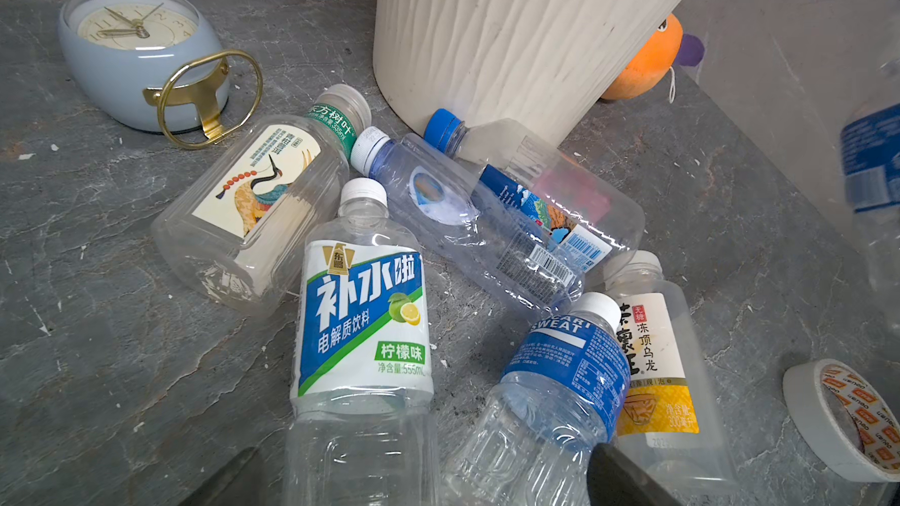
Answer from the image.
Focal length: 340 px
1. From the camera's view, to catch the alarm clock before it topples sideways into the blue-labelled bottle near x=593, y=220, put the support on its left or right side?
right
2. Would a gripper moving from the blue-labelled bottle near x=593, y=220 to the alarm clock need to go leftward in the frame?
yes
